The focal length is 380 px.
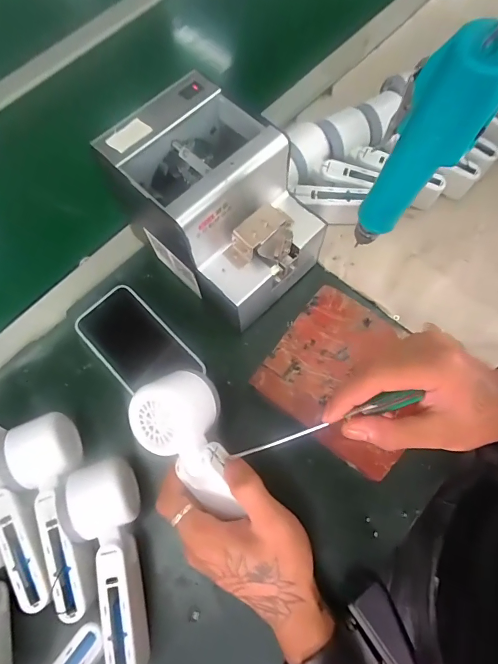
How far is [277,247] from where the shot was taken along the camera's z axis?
353 mm

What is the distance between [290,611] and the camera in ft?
0.906

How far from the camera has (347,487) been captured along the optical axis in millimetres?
377

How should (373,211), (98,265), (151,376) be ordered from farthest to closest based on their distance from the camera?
(98,265) > (151,376) > (373,211)

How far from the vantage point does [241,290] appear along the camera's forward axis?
0.346m

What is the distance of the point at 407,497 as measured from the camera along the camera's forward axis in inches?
14.37

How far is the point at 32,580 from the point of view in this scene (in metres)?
0.310

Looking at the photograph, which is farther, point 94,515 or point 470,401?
point 94,515

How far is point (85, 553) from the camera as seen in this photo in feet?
1.044

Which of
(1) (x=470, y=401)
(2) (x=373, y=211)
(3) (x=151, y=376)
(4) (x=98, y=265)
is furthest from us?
(4) (x=98, y=265)

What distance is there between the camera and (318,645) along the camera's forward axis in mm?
267

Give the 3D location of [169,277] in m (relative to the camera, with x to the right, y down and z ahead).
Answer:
(-0.090, -0.062, 0.430)

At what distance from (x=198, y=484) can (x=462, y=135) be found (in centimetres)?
29.9

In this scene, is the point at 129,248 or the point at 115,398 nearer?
the point at 115,398

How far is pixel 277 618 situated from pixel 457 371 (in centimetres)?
22.0

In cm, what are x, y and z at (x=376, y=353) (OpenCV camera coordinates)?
(11.9, 2.0, 35.5)

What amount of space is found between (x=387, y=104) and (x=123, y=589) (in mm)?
552

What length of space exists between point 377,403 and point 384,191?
6.11 inches

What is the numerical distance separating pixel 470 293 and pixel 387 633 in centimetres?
32.8

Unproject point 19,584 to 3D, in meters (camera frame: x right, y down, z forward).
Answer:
(-0.186, 0.205, 0.308)

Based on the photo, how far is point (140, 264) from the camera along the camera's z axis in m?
0.440

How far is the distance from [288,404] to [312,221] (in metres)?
0.175
